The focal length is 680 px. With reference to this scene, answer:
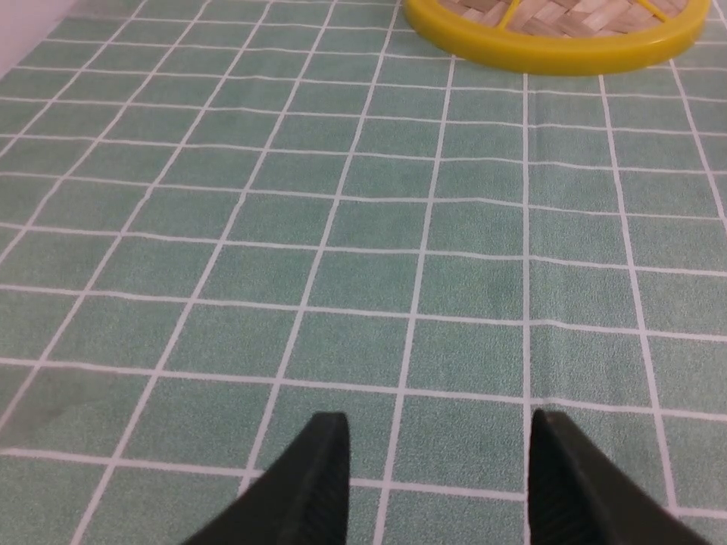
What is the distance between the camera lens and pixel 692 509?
0.716 ft

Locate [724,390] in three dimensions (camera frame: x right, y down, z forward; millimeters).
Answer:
(138, 45, 253)

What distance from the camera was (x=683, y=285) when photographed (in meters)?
0.296

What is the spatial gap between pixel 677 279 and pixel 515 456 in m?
0.124

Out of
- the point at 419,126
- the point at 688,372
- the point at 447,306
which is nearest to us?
the point at 688,372

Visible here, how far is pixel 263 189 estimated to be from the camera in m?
0.356

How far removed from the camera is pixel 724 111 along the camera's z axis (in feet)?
1.322

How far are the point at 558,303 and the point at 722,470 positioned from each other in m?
0.092

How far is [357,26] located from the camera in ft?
1.637

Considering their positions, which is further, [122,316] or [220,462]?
[122,316]

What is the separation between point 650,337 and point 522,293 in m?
0.056

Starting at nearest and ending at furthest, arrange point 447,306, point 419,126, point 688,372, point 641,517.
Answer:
1. point 641,517
2. point 688,372
3. point 447,306
4. point 419,126

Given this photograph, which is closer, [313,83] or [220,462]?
[220,462]

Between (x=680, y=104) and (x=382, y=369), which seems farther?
(x=680, y=104)

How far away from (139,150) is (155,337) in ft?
0.473

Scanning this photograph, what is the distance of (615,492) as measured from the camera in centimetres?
8.5

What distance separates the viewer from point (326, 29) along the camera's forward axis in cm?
49.6

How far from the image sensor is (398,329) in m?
0.281

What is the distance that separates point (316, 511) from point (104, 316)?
0.226 metres

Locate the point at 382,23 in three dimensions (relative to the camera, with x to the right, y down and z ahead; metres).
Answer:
(0.014, -0.182, 0.502)

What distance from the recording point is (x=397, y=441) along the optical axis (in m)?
0.242

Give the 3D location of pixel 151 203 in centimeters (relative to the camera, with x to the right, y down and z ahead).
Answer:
(-10.5, -3.4, 35.0)

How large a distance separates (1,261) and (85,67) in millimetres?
189
